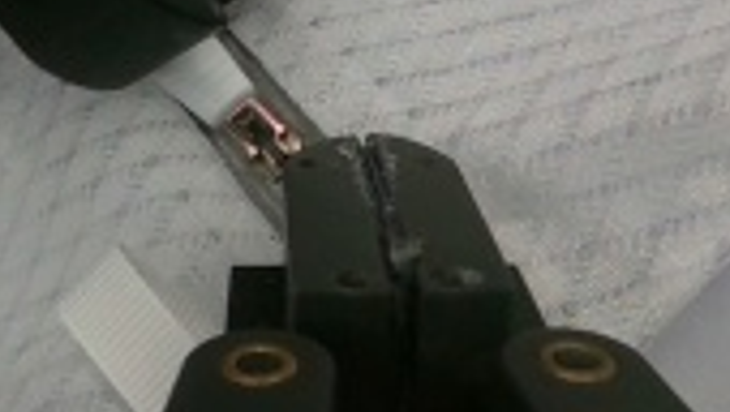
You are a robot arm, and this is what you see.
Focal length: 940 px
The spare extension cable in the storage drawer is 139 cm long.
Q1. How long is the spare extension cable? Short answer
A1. 139 cm

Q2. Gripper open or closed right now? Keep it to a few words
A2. Closed, or very nearly

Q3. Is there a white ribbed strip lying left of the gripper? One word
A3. Yes

Q4. From the camera's point of view, is the surface at (422, 405) or the surface at (118, 109) farther away?
A4. surface at (118, 109)

Q5. which of the surface at (680, 384) and the surface at (36, 79) does the camera see from farther away
A5. surface at (36, 79)

Q6. Is the spot at (264, 135) more remote from the camera than the surface at (513, 375)? Answer yes or no.
A6. yes

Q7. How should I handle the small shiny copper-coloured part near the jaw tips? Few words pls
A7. Gently, with a light grip

